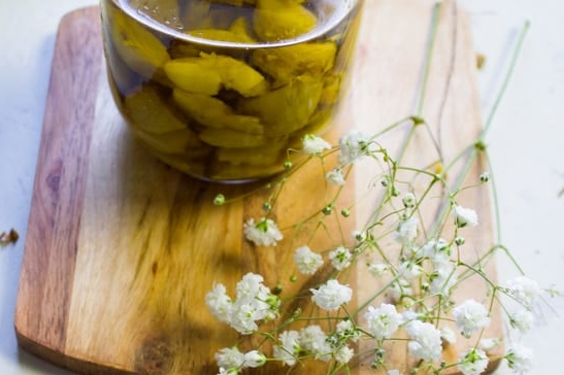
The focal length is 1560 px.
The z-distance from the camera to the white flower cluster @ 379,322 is 42 centimetres.
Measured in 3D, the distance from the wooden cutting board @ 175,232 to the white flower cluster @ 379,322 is 8 centimetres.
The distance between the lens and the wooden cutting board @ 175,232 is 47 centimetres.
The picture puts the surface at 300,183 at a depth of 49 centimetres.
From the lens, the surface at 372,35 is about 53 centimetres away.
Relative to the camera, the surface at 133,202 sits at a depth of 48 centimetres.
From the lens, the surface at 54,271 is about 46 centimetres away.
